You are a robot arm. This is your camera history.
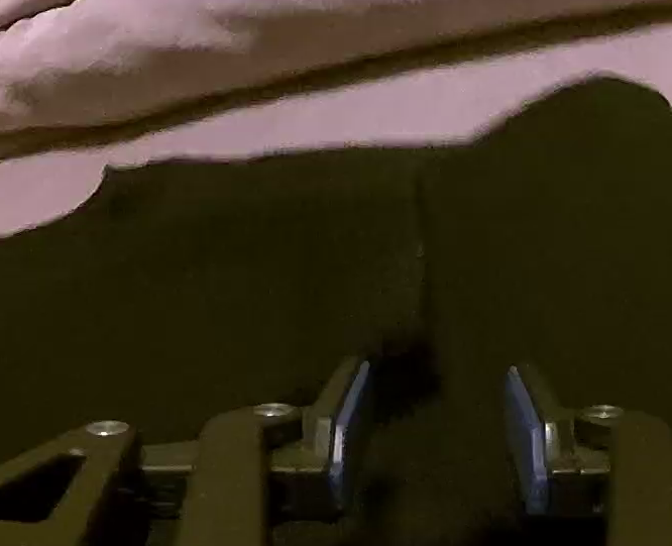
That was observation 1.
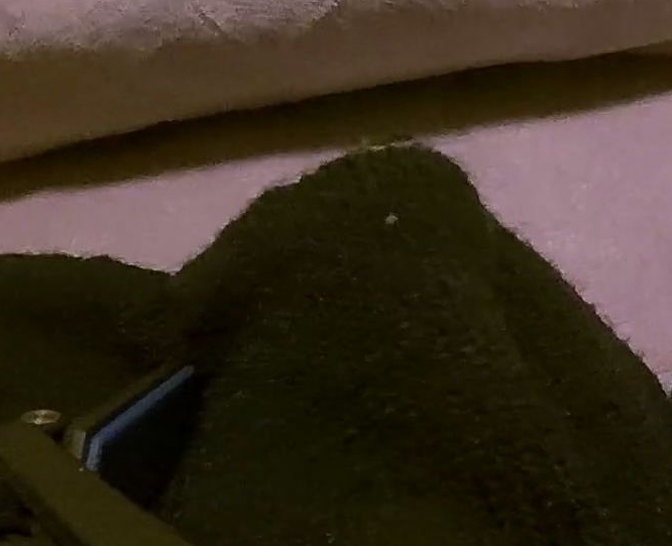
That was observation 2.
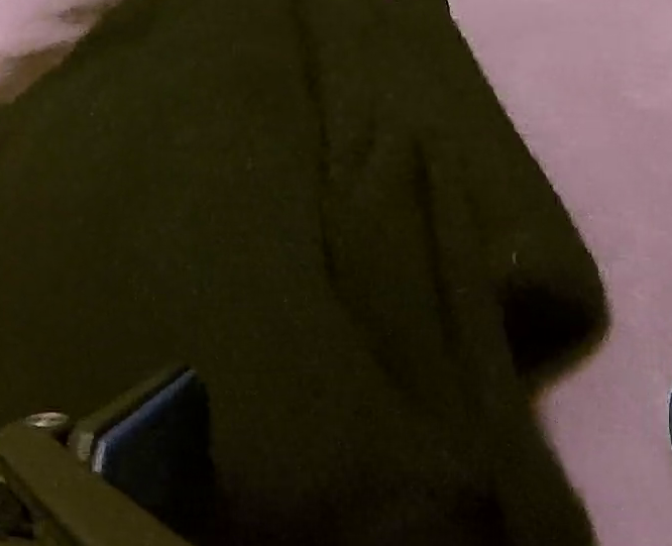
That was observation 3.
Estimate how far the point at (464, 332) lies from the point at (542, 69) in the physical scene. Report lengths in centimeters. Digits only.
14.9
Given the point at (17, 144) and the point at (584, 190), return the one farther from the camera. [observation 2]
point at (17, 144)
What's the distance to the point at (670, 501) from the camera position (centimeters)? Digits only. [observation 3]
12.9
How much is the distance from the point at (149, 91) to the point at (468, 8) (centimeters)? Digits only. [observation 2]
10.9
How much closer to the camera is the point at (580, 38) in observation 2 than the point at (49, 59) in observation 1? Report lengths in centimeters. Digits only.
23.8
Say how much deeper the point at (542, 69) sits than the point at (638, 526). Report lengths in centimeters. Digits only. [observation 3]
13.0
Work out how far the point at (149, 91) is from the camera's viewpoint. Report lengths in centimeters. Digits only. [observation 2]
24.2
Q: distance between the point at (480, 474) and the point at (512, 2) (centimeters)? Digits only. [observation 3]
23.8
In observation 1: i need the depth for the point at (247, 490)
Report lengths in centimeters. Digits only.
7.9
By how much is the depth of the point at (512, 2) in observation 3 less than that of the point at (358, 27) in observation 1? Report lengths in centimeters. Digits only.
11.7
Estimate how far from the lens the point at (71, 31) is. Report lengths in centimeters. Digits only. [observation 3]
46.5
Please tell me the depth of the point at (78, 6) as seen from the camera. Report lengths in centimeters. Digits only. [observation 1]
48.3
